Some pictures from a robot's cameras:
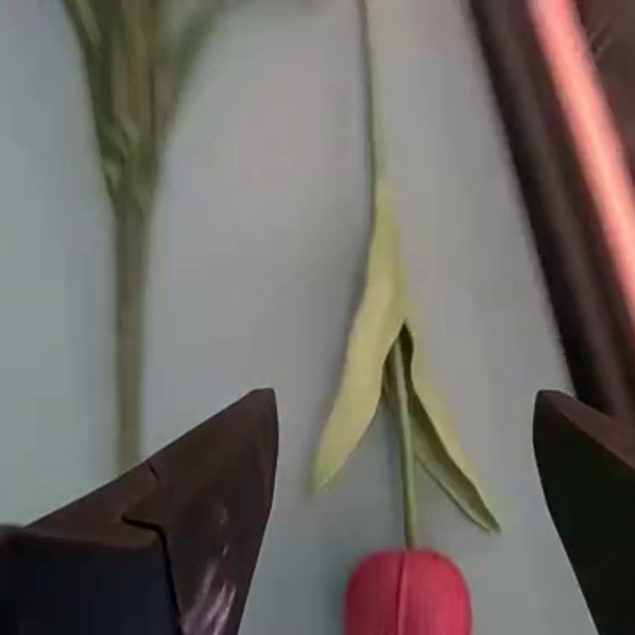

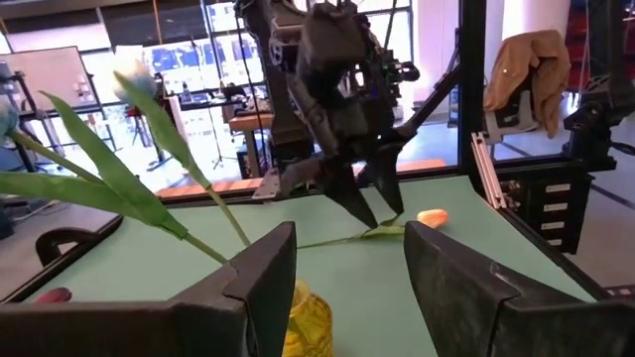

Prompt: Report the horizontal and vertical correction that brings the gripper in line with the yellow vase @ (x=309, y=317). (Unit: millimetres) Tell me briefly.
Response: Needs 19mm to the left and 131mm down to point at the yellow vase @ (x=309, y=317).

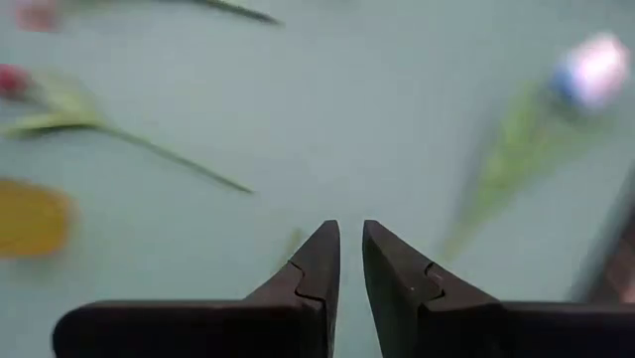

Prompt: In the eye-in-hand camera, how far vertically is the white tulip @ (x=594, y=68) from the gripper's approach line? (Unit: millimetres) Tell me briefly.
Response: I'd say 51mm up.

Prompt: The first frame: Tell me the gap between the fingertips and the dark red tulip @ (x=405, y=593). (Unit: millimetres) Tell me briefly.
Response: Estimated at 68mm.

